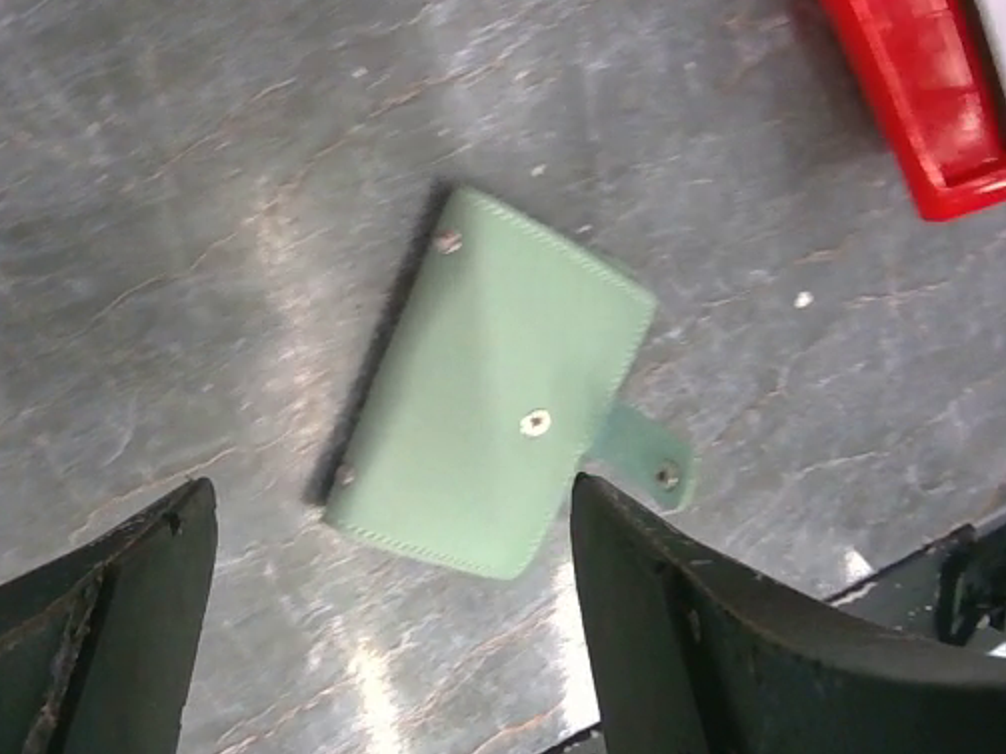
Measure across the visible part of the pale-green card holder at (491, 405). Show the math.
Actual size ≈ 10.4 cm
Opposite edges: (475, 572), (602, 263)
Apparent size = √((602 - 475)² + (572 - 263)²) = 334 px
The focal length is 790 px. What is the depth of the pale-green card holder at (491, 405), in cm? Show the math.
Distance from the camera = focal length · actual size / apparent size = 790 · 10.4 / 334 = 24.6 cm
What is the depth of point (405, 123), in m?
0.214
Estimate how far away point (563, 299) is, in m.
0.234
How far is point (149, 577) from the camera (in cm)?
10.9
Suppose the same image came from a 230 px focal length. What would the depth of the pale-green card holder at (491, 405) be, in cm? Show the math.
Distance from the camera = focal length · actual size / apparent size = 230 · 10.4 / 334 = 7.2 cm
